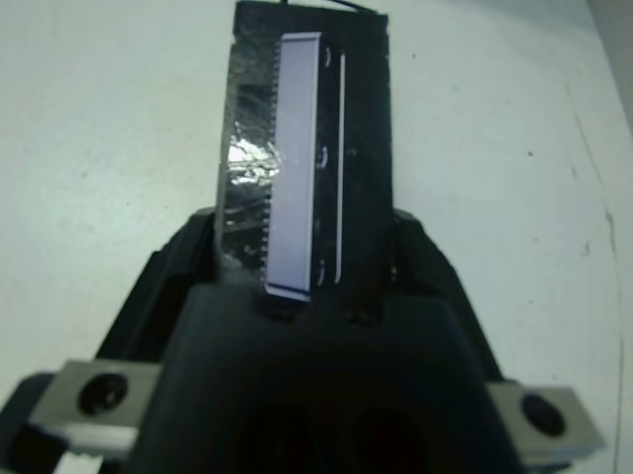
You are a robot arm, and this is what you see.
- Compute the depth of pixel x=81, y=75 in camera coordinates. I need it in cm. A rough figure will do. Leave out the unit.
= 13
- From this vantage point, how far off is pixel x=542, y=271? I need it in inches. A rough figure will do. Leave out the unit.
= 6
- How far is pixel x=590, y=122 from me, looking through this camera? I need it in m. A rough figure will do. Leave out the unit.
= 0.19
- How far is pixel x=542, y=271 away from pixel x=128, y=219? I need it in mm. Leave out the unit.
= 193
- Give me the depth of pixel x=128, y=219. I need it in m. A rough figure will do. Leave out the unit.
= 0.11
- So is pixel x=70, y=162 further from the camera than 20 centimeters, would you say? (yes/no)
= No
